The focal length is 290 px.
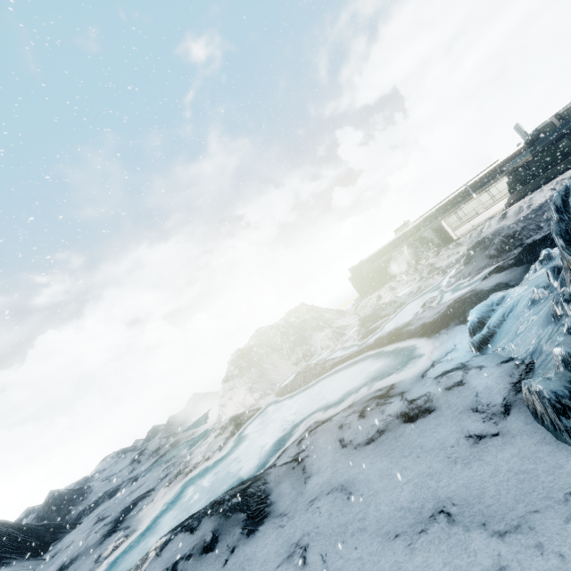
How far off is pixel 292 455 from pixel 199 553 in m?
3.87

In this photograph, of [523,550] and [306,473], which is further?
[306,473]

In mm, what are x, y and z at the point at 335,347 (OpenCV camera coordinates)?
(4379, 5484, 25250)

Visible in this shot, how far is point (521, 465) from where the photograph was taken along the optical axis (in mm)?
4621

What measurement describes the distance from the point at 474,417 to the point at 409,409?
194 cm

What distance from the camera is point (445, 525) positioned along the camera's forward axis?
175 inches

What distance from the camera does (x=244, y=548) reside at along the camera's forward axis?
6.97m

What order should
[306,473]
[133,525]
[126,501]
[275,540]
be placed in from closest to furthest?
[275,540]
[306,473]
[133,525]
[126,501]

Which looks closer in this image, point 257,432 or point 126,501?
point 257,432

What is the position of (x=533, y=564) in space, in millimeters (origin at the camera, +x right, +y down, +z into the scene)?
(2879, 3242, 3320)

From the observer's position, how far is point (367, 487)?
6.39 meters

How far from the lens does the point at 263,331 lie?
37875 mm

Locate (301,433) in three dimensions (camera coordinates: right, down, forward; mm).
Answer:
(678, 6412, 12398)

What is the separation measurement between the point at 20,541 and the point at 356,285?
41217mm

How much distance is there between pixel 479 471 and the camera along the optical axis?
4996 mm

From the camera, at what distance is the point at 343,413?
10.7 metres

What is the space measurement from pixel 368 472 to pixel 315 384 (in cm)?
1246

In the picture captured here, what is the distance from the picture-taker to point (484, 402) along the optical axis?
20.6 feet

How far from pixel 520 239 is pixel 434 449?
1601cm

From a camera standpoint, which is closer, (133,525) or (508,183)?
(133,525)

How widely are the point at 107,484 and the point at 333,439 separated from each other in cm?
4173

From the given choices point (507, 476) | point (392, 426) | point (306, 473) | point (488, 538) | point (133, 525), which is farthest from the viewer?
point (133, 525)

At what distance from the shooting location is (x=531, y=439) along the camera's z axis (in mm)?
4906
